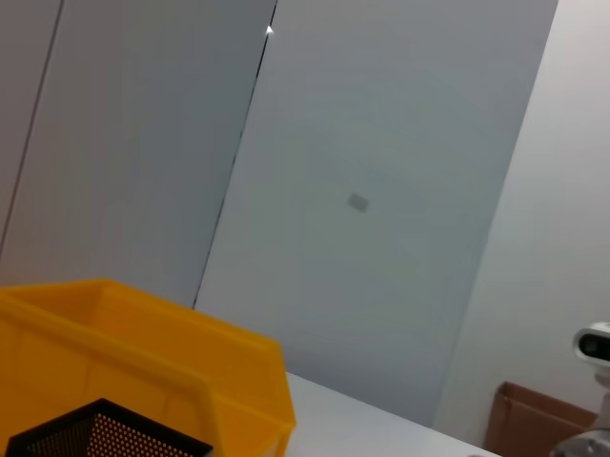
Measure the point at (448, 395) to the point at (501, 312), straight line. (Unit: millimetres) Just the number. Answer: 420
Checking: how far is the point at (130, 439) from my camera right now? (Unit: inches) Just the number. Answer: 12.5
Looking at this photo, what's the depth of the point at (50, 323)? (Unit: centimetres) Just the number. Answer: 40.3
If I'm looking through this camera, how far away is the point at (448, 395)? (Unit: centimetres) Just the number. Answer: 246.9
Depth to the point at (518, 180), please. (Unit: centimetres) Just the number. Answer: 229.3
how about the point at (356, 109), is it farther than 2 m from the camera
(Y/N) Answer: N
